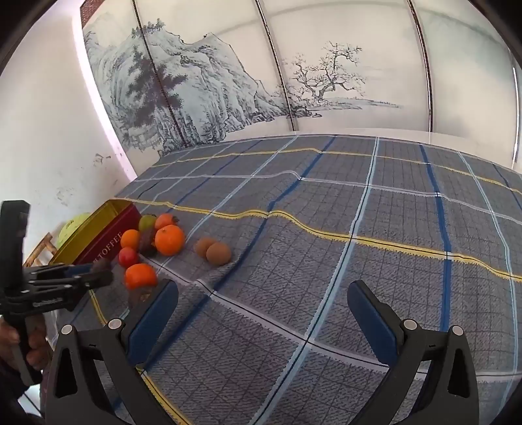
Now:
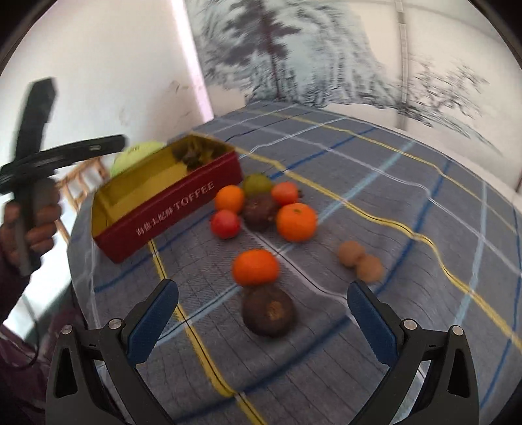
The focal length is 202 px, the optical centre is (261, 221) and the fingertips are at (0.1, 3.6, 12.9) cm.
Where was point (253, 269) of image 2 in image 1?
[135, 277]
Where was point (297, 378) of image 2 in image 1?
[176, 352]
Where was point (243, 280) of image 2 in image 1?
[129, 286]
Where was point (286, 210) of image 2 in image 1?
[158, 233]
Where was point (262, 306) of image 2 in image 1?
[138, 297]
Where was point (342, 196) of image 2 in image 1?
[212, 210]
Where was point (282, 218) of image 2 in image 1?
[156, 239]
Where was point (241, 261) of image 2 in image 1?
[127, 274]
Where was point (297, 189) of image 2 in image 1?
[172, 216]
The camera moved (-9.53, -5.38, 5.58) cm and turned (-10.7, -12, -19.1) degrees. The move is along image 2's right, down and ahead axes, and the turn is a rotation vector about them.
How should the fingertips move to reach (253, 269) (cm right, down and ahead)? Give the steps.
Same point in image 1: (135, 277)
Lens distortion: too large to triangulate
Depth by eye ≈ 14.9 cm
Right of the camera = (x − centre x) × depth / focal length = (253 − 261) × 14.9 / 202 = -0.6 cm
Down from the camera = (y − centre y) × depth / focal length = (269 − 221) × 14.9 / 202 = 3.5 cm
Offset = (right, down, depth) − fingertips = (-0.6, 3.5, 14.9) − (0.1, 3.6, 12.9) = (-0.7, -0.1, 2.0) cm
Is that point where the fingertips would close? no
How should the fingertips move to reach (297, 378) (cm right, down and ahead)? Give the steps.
Same point in image 1: (176, 352)
Lens distortion: too large to triangulate
Depth by eye ≈ 11.0 cm
Right of the camera ≈ 2.6 cm
Down from the camera ≈ 11.2 cm
Offset = (right, down, depth) − fingertips = (2.6, 11.2, 11.0) − (0.1, 3.6, 12.9) = (2.5, 7.6, -1.9) cm
Is that point where the fingertips would close? no
